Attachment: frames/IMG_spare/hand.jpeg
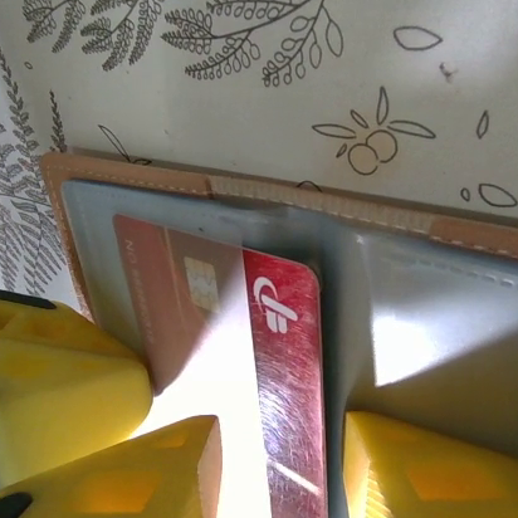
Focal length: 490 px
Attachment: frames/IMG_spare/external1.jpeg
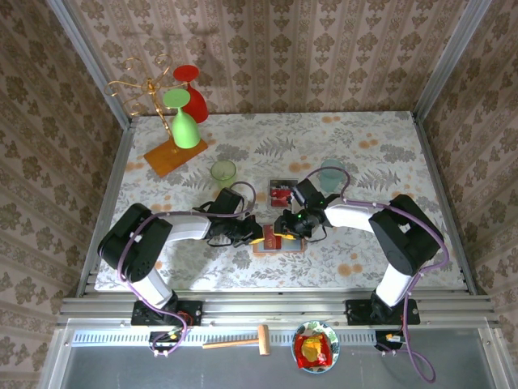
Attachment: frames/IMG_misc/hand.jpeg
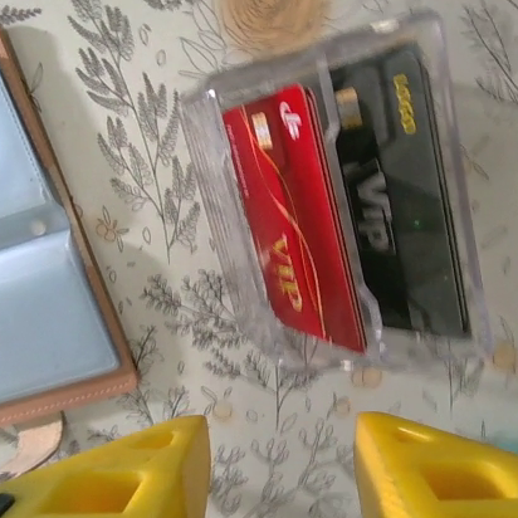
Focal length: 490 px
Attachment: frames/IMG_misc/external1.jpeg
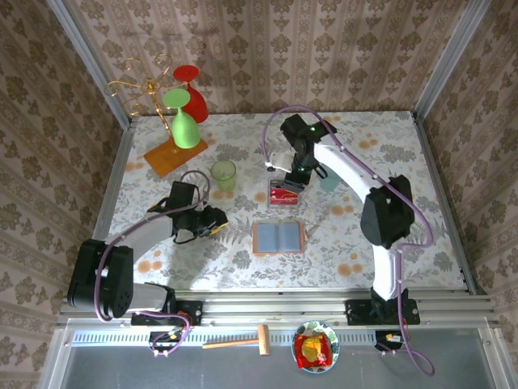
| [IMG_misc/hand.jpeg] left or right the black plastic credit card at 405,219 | Right. |
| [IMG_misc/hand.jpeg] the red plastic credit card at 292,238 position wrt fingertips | Right by 0 cm, up by 0 cm, forward by 9 cm. |
